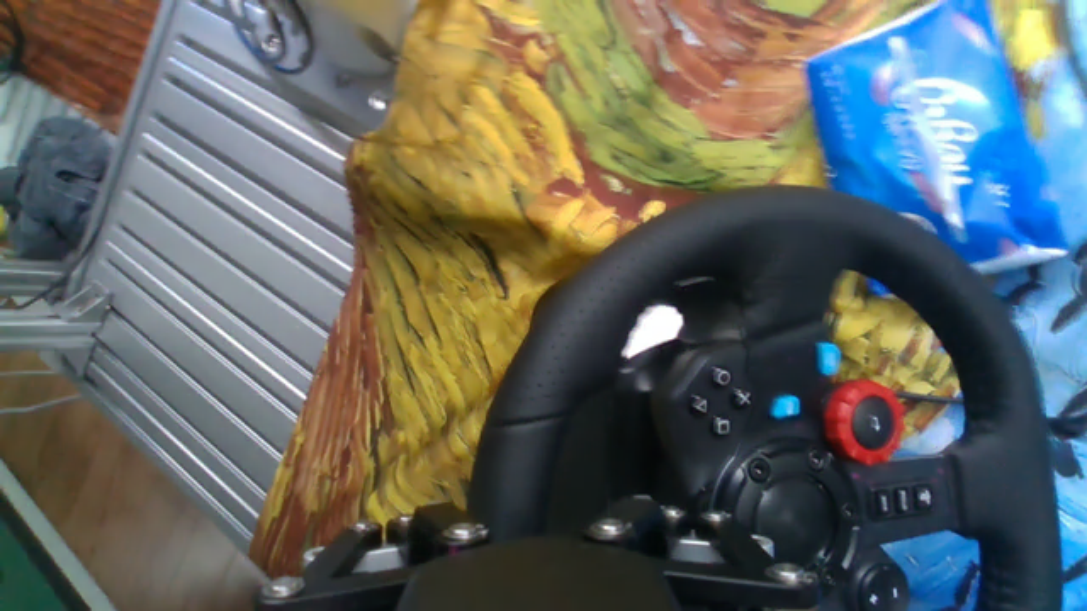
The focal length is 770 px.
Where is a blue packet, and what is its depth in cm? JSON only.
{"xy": [929, 153], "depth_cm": 40.8}
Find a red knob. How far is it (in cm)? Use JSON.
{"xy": [867, 413], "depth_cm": 33.5}
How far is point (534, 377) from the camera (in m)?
0.283
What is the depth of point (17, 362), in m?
2.272
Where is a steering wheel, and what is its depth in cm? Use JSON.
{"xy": [794, 469], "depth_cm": 33.0}
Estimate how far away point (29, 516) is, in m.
1.185
